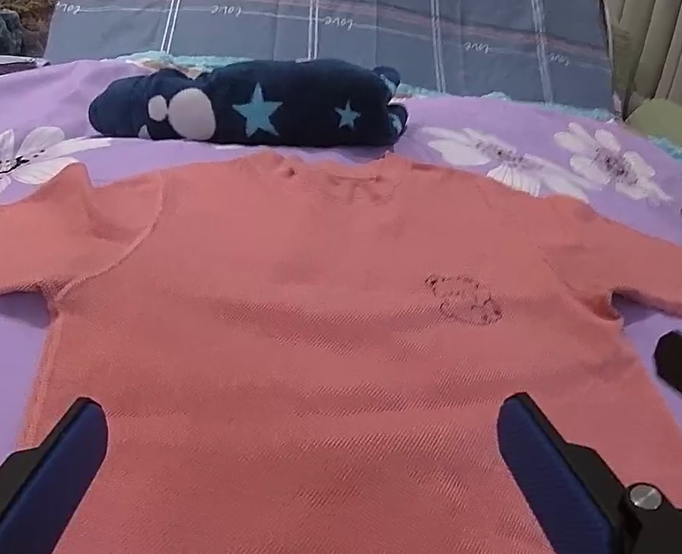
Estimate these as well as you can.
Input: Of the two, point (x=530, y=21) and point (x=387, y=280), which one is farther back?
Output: point (x=530, y=21)
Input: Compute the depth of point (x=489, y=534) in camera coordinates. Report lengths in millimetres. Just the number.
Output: 180
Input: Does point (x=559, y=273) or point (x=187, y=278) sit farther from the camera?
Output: point (x=559, y=273)
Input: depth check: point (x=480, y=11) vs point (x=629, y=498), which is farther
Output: point (x=480, y=11)
